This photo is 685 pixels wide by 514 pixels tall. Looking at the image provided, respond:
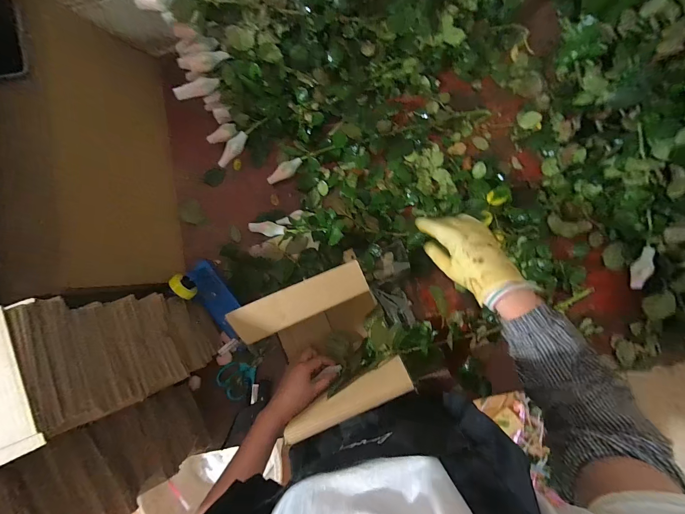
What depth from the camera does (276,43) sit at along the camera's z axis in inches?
23.52

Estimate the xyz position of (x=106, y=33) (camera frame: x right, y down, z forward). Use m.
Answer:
(-0.533, -0.505, 0.675)

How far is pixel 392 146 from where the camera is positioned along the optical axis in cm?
66.4

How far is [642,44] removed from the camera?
1.833ft

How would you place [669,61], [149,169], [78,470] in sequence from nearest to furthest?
[78,470]
[669,61]
[149,169]

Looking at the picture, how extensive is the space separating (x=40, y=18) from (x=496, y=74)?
36.11 inches

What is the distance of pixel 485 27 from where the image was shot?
651 mm

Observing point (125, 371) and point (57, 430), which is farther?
point (125, 371)

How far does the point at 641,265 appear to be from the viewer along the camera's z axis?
0.599 metres

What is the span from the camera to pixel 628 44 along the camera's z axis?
0.571m

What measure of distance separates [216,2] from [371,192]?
1.489 feet

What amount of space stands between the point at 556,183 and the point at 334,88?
1.707 ft

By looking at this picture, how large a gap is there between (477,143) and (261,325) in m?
0.603

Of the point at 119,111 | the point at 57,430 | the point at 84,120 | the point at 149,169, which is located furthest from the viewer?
the point at 149,169

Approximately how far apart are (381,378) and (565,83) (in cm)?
73.2

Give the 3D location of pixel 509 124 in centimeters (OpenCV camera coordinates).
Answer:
(37.0, -29.3, 66.1)

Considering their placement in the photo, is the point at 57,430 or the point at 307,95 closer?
the point at 57,430

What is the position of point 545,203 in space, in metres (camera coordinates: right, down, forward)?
(0.434, -0.114, 0.636)

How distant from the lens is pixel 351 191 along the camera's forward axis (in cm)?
64.8

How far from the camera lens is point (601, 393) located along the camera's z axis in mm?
332

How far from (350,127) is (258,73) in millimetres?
213

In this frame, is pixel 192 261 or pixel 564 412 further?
pixel 192 261

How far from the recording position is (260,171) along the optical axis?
70.8cm
